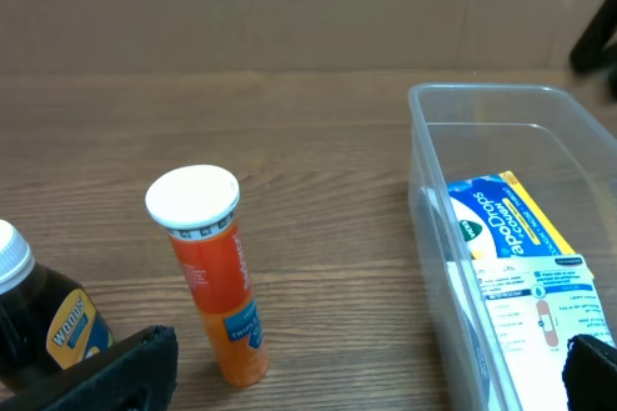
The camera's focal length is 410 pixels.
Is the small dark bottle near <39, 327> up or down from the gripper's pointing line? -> down
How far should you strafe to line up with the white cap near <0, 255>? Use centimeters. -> left 14.6 centimeters
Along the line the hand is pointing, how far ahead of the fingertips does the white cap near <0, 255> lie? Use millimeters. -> 64 millimeters
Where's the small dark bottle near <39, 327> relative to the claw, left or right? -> left
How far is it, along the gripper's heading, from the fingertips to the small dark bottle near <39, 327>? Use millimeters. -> 65 millimeters
